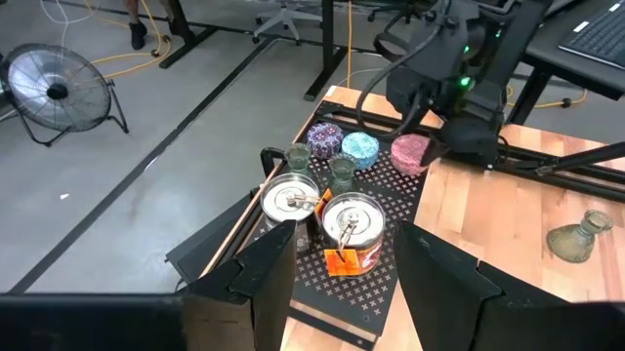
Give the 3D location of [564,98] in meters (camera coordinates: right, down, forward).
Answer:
(1.707, -0.546, 2.137)

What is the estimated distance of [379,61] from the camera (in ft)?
8.532

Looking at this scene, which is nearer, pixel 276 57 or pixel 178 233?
pixel 178 233

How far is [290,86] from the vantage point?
7.886 ft

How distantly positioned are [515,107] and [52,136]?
9.304 ft

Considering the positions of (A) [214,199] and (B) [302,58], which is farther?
(B) [302,58]

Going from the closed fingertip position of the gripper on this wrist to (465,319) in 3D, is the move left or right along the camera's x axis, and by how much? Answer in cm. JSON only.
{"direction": "right", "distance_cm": 2.0}

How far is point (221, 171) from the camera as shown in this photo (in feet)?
6.095

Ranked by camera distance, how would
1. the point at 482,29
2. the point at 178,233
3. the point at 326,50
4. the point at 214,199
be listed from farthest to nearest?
the point at 326,50 > the point at 214,199 > the point at 178,233 > the point at 482,29

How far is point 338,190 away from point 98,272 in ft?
5.007

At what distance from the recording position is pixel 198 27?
311.0 centimetres

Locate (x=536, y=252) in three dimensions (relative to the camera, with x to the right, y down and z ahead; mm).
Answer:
(407, 135, 576)

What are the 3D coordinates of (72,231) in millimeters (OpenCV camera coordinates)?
(-1257, 274, 1619)

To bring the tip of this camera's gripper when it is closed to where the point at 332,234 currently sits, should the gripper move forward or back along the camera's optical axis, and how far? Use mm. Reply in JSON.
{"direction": "forward", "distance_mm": 256}

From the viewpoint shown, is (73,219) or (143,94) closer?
(73,219)

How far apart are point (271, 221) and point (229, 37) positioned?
3009 millimetres

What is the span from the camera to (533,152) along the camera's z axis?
70.4 cm

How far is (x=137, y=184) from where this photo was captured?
180.9 centimetres

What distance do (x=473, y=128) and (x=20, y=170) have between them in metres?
2.529

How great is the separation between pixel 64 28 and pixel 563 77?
417.2cm

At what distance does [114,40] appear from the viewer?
117.90 inches

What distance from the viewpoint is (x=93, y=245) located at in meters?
1.562

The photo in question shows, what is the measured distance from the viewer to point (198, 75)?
8.377 feet

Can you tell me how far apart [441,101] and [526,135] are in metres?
0.499

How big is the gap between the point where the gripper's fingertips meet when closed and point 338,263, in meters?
0.278

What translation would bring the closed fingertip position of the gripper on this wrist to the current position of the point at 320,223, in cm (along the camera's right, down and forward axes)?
(-0.3, 3.9, 29.5)

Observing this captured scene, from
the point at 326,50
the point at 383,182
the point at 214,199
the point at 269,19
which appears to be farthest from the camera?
the point at 269,19
